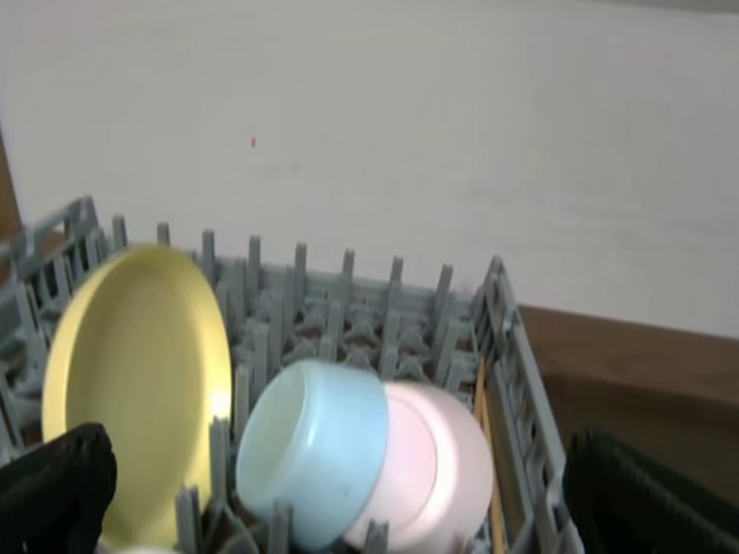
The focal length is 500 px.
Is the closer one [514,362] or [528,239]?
[514,362]

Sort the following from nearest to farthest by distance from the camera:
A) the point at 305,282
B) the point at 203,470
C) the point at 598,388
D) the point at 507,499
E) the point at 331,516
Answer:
the point at 331,516 < the point at 203,470 < the point at 507,499 < the point at 598,388 < the point at 305,282

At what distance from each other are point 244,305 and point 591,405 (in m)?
0.373

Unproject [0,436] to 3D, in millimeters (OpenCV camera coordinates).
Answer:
(-278, 120, 354)

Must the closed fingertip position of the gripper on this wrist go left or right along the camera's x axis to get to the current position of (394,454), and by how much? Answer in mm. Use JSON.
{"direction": "right", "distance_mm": 22}

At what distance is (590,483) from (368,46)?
1.809 feet

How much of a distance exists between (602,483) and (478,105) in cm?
54.4

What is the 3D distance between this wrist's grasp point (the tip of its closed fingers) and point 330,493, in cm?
19.9

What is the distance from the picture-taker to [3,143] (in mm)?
640

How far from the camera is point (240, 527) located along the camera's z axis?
1.082ft

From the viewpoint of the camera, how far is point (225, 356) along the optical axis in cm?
38.5

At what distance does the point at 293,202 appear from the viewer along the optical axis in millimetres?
641

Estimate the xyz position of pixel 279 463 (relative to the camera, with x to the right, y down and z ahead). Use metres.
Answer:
(-0.051, 0.106, 0.279)

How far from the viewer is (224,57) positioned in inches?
22.51

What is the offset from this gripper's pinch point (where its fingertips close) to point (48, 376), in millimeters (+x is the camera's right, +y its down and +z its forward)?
(-141, 12, 125)

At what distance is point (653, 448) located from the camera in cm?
47.3

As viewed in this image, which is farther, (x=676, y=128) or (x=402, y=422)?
(x=676, y=128)

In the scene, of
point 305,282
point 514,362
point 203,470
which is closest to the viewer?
point 203,470

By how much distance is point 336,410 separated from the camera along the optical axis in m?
0.288

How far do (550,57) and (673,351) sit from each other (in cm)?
37.7

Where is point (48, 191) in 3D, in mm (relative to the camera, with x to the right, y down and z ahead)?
(-452, -120, 668)

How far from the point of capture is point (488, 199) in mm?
618

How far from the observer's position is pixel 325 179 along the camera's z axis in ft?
2.048

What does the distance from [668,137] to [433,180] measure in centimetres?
25.8

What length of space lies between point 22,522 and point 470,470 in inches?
10.37

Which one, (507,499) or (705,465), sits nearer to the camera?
(507,499)

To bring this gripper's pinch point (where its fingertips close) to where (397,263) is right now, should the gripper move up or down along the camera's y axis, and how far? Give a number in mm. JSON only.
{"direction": "up", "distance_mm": 50}
